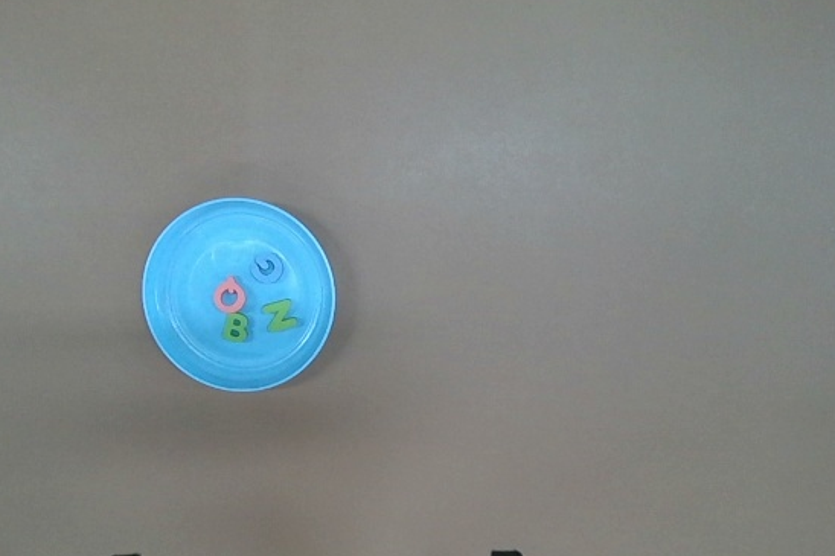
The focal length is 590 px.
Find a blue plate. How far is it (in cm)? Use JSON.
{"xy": [238, 284], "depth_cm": 61.5}
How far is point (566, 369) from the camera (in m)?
0.62
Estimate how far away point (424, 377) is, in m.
0.63
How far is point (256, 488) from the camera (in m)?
0.67
